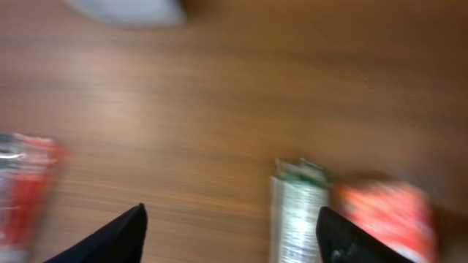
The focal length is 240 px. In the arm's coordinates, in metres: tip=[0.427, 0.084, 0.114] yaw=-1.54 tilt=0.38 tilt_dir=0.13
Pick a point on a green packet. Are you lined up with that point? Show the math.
Green packet: pixel (300, 180)
Spot straight below the gripper: (238, 161)
Gap right in the image ~ 0.054 m
Gap up in the image ~ -0.012 m
Image right, in the arm's axes = (cos(yaw), sin(yaw)) = (cos(-1.54), sin(-1.54)) = (0.031, -1.000)
Image up, in the arm's axes = (-sin(yaw), cos(yaw)) = (1.000, 0.031)
Move = gap right * image right + gap up * image up = 0.054 * (0.031, -1.000) + (-0.012) * (1.000, 0.031) = (-0.010, -0.054) m
Target = tip + move = (0.427, 0.084) + (-0.010, -0.054) = (0.417, 0.030) m
Length of the move = sqrt((-0.010)**2 + (-0.054)**2) = 0.055 m
Lined up (within 0.02 m)? 0.055 >= 0.02, so no
